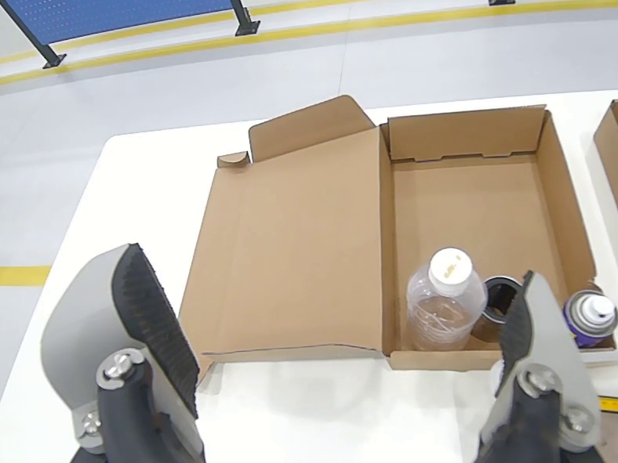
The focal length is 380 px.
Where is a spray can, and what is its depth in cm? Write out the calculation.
Pixel: (590, 316)
Endpoints: (580, 291), (603, 341)
Size in the image = √((603 − 580)² + (341 − 291)²) = 55 px
Physical size ≈ 4.7 cm
Distance = focal length × physical size / size in the image = 380 × 4.7 / 55 = 32.5 cm
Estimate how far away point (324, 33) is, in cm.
213.0
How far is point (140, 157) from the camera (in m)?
0.65
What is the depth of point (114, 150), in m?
0.67
